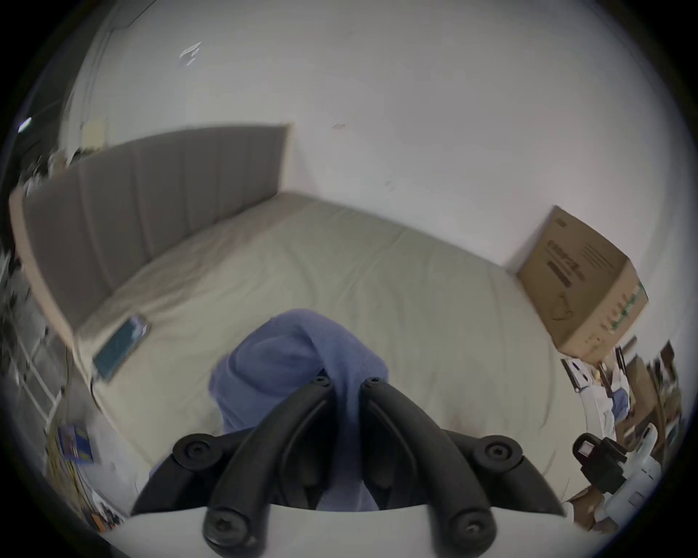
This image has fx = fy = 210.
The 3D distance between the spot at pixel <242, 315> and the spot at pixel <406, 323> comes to 37.5 cm.
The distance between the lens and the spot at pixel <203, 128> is 40.8 cm.
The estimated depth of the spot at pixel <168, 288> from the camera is 37.9 cm.
